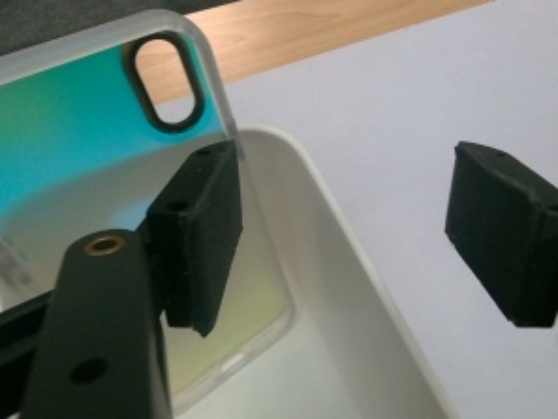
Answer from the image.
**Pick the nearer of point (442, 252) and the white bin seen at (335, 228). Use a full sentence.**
Comparing point (442, 252) with the white bin seen at (335, 228), the nearer to the camera is the white bin seen at (335, 228).

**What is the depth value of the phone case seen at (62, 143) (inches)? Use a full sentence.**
Along the camera's viewing axis, the phone case seen at (62, 143) is 4.6 in out.

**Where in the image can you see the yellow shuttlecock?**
This photo doesn't show any yellow shuttlecock.

